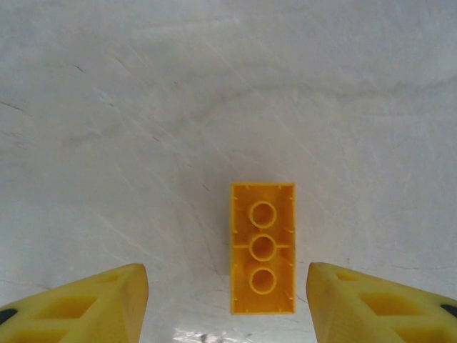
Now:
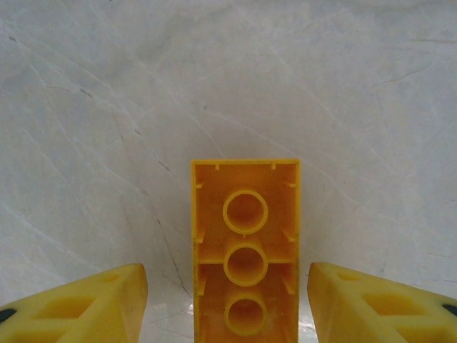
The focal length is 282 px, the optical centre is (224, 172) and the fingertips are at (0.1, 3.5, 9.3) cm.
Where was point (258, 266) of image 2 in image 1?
[270, 248]
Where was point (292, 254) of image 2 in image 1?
[291, 240]
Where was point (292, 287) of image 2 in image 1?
[291, 262]
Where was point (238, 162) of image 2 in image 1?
[259, 184]
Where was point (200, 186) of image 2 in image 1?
[236, 198]
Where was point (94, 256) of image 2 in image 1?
[155, 249]
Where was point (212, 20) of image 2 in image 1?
[238, 97]
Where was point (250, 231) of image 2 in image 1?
[265, 227]
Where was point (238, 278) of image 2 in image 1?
[258, 256]
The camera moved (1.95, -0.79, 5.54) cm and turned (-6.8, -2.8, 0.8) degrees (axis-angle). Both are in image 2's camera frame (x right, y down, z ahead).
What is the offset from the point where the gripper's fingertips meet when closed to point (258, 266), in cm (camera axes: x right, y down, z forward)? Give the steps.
Same point in image 1: (270, 248)
Lens distortion: small
With the camera's turn undone = (270, 248) rotated by (6.8, 2.8, -0.8) degrees = (284, 213)
Disparity in y = 213 − 266 = -53 px
Pixels from centre = 213 − 172 = 41 px
Depth = (focal length × move down − pixels from centre × move ahead) ÷ disparity = (282 × (-0.79) − 41 × 5.54) ÷ (-53) = (-222.78 − 227.14) ÷ (-53) = -449.92 ÷ (-53) = 8.5 cm
Right of the camera = (x − centre x) × depth ÷ focal length = (258 − 224) × 8.5 ÷ 282 = 1.0 cm
Down from the camera = (y − centre y) × depth ÷ focal length = (266 − 172) × 8.5 ÷ 282 = 2.8 cm
Offset = (right, down, depth) − fingertips = (1.0, 2.8, 8.5) − (0.1, 3.5, 9.3) = (0.9, -0.7, -0.8) cm
Would closing now pinch that exact spot? yes
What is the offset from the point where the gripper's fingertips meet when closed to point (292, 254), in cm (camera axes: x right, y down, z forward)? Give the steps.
Same point in image 1: (291, 240)
Lens distortion: small
With the camera's turn undone = (291, 240) rotated by (6.8, 2.8, -0.8) degrees = (305, 205)
Disparity in y = 205 − 254 = -49 px
Pixels from centre = 205 − 172 = 33 px
Depth = (focal length × move down − pixels from centre × move ahead) ÷ disparity = (282 × (-0.79) − 33 × 5.54) ÷ (-49) = (-222.78 − 182.82) ÷ (-49) = -405.6 ÷ (-49) = 8.3 cm
Right of the camera = (x − centre x) × depth ÷ focal length = (292 − 224) × 8.3 ÷ 282 = 2.0 cm
Down from the camera = (y − centre y) × depth ÷ focal length = (254 − 172) × 8.3 ÷ 282 = 2.4 cm
Offset = (right, down, depth) − fingertips = (2.0, 2.4, 8.3) − (0.1, 3.5, 9.3) = (1.9, -1.1, -1.0) cm
Would closing now pinch that exact spot? maybe
